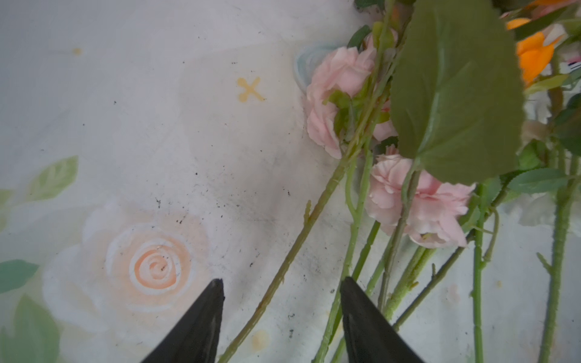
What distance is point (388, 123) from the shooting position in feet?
0.509

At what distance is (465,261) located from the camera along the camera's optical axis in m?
0.196

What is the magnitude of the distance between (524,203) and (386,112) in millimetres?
224

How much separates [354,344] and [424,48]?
0.434 feet

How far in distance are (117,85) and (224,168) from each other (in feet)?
0.283

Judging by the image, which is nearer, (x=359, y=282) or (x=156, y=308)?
(x=156, y=308)

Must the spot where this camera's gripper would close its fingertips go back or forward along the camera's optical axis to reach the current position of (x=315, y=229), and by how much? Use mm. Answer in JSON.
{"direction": "forward", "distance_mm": 67}

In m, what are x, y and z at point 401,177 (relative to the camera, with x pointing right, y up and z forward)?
(0.076, -0.001, 0.131)

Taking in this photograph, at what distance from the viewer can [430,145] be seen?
0.112m

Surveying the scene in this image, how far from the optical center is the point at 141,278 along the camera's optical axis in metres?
0.128

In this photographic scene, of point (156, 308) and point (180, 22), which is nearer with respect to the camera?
point (156, 308)

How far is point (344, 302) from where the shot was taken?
0.301 ft

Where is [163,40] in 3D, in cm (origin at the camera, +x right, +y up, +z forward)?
(-8.7, 9.1, 14.8)

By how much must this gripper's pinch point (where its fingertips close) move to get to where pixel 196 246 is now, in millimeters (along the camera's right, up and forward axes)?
(-58, 6, 44)

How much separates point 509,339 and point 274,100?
1.018 feet

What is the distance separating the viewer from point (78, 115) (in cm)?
13.0

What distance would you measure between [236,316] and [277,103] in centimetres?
15.0

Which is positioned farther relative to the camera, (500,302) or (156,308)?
(500,302)

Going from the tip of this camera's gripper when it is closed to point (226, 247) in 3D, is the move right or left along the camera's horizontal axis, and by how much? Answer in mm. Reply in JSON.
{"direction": "left", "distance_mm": 39}

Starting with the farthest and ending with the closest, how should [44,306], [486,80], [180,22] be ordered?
[180,22] → [44,306] → [486,80]

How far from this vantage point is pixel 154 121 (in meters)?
0.140

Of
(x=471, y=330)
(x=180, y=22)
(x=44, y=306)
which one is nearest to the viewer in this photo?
(x=44, y=306)

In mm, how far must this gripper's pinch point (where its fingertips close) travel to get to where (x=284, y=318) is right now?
71

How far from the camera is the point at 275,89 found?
6.52 inches

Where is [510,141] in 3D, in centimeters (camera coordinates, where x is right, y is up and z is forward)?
(9.3, 1.3, 8.3)

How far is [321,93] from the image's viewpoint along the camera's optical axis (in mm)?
139

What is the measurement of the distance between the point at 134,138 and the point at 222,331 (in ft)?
0.440
